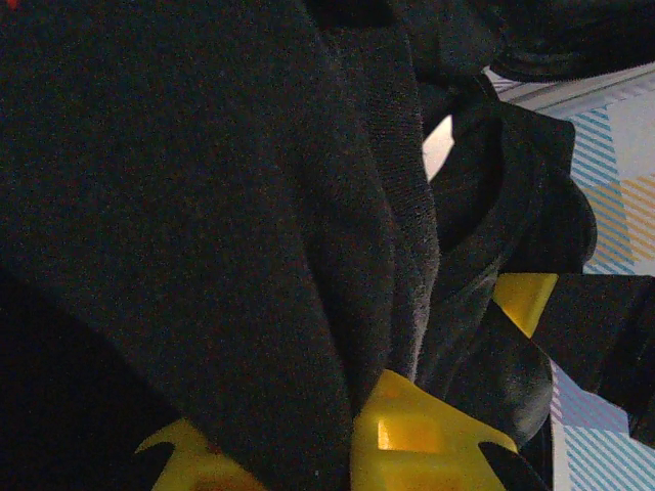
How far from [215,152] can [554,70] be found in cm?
32.0

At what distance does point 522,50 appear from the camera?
28.6cm

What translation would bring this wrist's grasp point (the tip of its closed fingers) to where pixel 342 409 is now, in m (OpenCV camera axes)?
(0.003, -0.009, -0.029)

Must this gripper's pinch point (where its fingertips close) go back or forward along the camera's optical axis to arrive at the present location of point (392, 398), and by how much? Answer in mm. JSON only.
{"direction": "back", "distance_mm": 18}

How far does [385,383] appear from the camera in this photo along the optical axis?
8.0 centimetres

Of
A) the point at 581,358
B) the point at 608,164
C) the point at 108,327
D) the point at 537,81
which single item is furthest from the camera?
the point at 608,164

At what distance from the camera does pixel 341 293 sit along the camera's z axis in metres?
0.07

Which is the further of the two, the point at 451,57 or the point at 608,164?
the point at 608,164

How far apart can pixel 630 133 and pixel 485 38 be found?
11.18 inches

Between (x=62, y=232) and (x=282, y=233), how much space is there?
0.03 m

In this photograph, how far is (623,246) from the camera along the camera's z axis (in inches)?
16.65

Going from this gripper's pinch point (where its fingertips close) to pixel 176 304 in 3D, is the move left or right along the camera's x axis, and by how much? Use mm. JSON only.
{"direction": "left", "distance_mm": 22}

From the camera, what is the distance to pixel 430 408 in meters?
0.07

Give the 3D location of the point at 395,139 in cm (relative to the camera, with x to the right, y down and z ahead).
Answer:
(1.8, -2.6, 9.8)

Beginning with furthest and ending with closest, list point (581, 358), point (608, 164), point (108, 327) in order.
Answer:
point (608, 164)
point (581, 358)
point (108, 327)

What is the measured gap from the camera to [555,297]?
19.6cm

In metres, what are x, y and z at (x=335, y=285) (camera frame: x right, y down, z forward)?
(0.002, 0.007, 0.073)

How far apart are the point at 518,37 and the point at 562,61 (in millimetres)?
43

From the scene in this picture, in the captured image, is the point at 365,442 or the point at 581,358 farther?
the point at 581,358

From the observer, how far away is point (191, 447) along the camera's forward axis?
6.1 centimetres

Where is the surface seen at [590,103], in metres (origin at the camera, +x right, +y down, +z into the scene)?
(0.304, -0.162, 0.450)

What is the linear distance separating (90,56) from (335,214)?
4.6cm

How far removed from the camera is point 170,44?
6.2 centimetres

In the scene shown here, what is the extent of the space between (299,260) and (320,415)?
0.079ft

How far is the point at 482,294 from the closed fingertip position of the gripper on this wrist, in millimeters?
120

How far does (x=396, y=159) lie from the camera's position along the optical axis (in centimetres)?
9.8

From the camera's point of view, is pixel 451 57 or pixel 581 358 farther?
pixel 451 57
